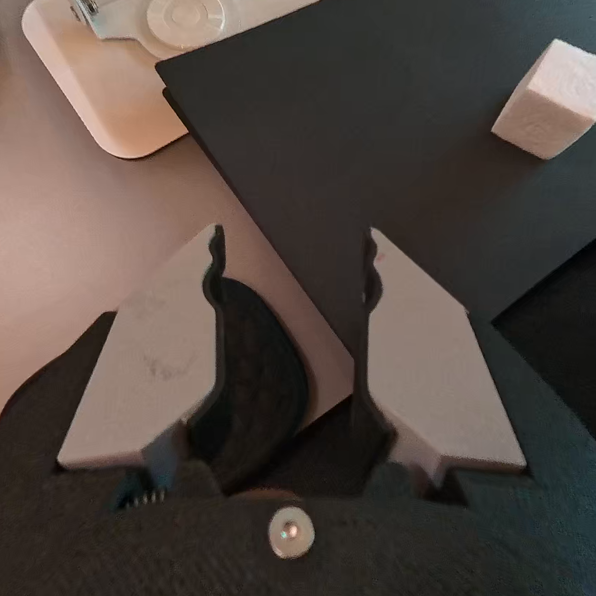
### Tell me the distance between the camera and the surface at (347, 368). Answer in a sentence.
Relative to the camera, the surface at (347, 368) sits at a depth of 272 millimetres.

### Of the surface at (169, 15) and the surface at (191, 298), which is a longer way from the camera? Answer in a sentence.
Comparing how far the surface at (169, 15) and the surface at (191, 298) are from the camera, the farther is the surface at (169, 15).

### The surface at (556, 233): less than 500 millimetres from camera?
Yes

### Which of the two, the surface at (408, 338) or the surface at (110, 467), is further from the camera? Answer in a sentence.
As for the surface at (408, 338) and the surface at (110, 467), the farther away is the surface at (408, 338).

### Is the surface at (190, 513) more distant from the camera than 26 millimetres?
Yes

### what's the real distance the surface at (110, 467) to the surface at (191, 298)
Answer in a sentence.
A string stretched from the surface at (110, 467) to the surface at (191, 298) would measure 42 millimetres.

